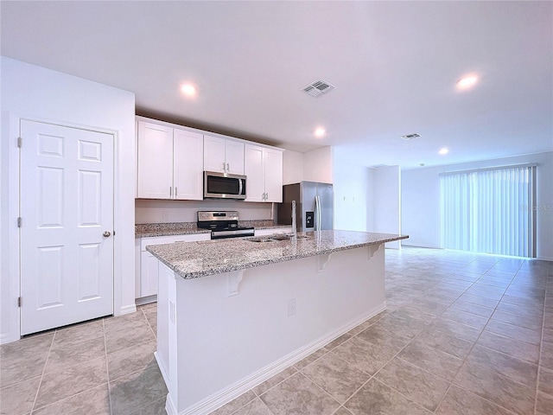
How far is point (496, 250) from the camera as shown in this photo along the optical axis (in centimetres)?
602

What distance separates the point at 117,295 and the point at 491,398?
129 inches

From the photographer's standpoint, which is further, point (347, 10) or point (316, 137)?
point (316, 137)

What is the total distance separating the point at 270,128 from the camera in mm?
3854

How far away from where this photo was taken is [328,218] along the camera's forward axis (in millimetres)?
4824

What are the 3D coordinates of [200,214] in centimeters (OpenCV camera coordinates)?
(-126, 12, 390)

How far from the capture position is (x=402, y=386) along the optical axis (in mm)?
1562

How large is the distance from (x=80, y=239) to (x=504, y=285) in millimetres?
5682

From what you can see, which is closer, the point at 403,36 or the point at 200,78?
the point at 403,36

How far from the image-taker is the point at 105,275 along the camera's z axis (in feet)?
8.27

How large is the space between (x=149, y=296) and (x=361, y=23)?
3.49 meters

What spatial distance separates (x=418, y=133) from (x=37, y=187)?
5.14 metres

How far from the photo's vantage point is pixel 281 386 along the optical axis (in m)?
1.57

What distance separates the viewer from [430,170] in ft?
23.5

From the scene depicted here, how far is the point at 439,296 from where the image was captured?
10.6 ft

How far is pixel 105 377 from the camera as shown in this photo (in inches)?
64.7

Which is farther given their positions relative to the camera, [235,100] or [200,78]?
[235,100]

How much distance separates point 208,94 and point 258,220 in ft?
8.46

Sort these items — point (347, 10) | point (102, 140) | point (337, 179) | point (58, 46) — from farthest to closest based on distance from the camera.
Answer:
point (337, 179)
point (102, 140)
point (58, 46)
point (347, 10)

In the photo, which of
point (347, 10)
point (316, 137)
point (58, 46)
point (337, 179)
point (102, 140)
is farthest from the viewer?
point (337, 179)

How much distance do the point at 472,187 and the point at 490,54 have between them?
5665mm

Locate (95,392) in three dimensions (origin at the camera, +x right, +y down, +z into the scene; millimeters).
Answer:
(-1151, 1173, 1506)

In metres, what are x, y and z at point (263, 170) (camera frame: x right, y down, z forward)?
(-0.24, -0.67, 4.33)
